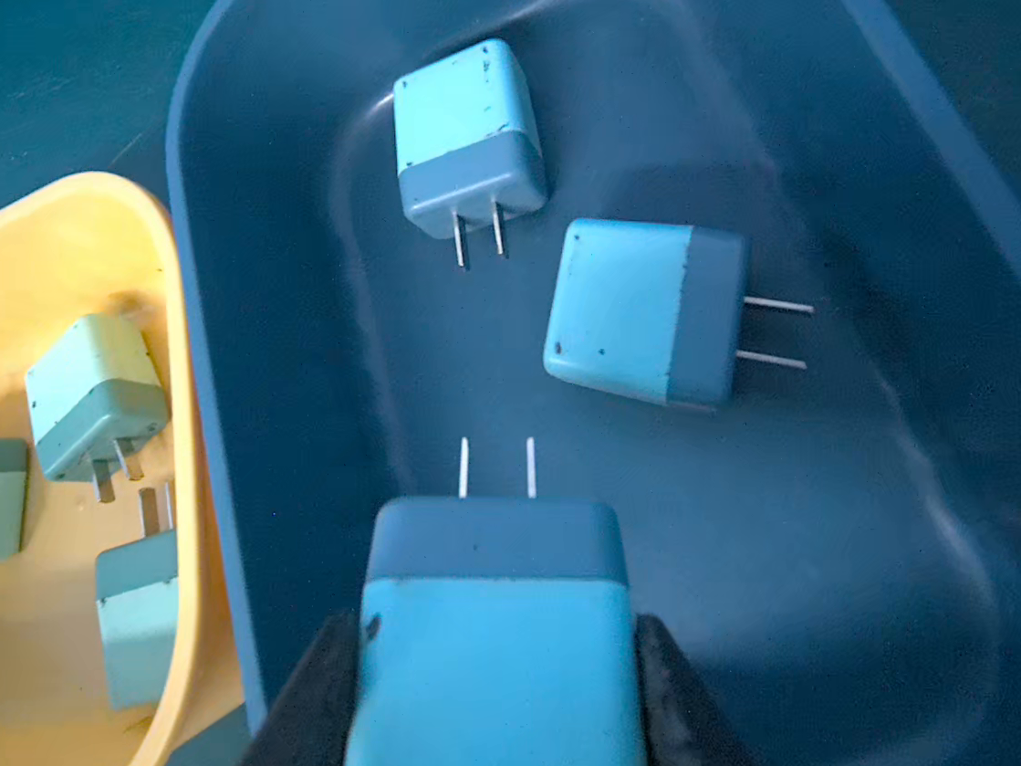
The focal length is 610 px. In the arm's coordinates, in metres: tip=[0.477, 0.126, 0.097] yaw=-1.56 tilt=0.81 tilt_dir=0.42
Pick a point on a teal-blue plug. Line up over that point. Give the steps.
Teal-blue plug: pixel (498, 696)
Where the gripper would land: (503, 669)
Offset right in the image: about 0.010 m
Offset up in the image: about 0.005 m (as if seen from straight overhead; perspective puts the point's pixel below the landing spot)
Image right, in the arm's axes = (cos(yaw), sin(yaw)) = (cos(-1.56), sin(-1.56)) = (0.011, -1.000)
Image up, in the arm's axes = (-sin(yaw), cos(yaw)) = (1.000, 0.011)
Move = offset right * image right + offset up * image up = 0.010 * (0.011, -1.000) + 0.005 * (1.000, 0.011) = (0.005, -0.010) m
New position = tip + move = (0.477, 0.126) + (0.005, -0.010) = (0.482, 0.116) m
Distance to move = sqrt(0.005^2 + (-0.010)^2) = 0.011 m
Lined up to begin with (within 0.02 m)? 0.011 < 0.02, so yes
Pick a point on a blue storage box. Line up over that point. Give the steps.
Blue storage box: pixel (261, 269)
Where the gripper would land: (503, 669)
Offset right in the image: about -0.088 m
Offset up in the image: about 0.082 m
Image right, in the arm's axes = (cos(yaw), sin(yaw)) = (cos(-1.56), sin(-1.56)) = (0.011, -1.000)
Image up, in the arm's axes = (-sin(yaw), cos(yaw)) = (1.000, 0.011)
Move = offset right * image right + offset up * image up = -0.088 * (0.011, -1.000) + 0.082 * (1.000, 0.011) = (0.081, 0.089) m
New position = tip + move = (0.477, 0.126) + (0.081, 0.089) = (0.558, 0.215) m
Distance to move = sqrt(0.081^2 + 0.089^2) = 0.120 m
Lined up to begin with (within 0.02 m)? 0.120 >= 0.02, so no
